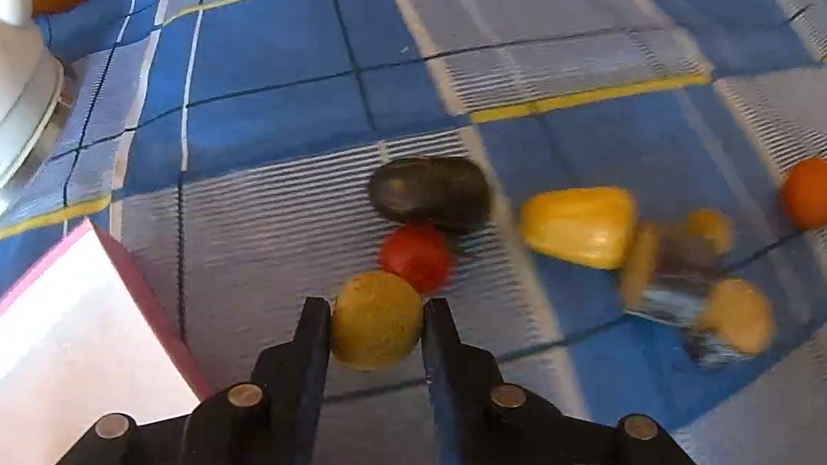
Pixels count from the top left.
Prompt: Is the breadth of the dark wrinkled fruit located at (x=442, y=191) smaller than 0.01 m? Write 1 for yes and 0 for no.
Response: 0

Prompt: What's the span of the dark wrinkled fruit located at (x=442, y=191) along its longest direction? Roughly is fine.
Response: around 0.04 m

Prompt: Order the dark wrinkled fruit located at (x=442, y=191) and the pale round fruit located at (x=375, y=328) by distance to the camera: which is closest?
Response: the pale round fruit

